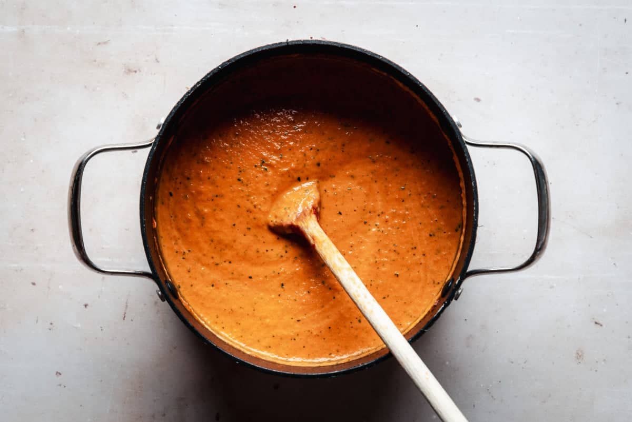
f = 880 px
(1) i need the depth for the metal pot handle at (541, 207)
1. 633 millimeters
2. 298 millimeters
Solution: 1. 633 millimeters
(2) The pot rim — depth?
1. 1928 millimeters
2. 652 millimeters
3. 3315 millimeters
4. 1122 millimeters
Solution: 2. 652 millimeters
(3) What is the depth value of the spoon head?
1. 667 millimeters
2. 1069 millimeters
3. 1714 millimeters
Solution: 1. 667 millimeters
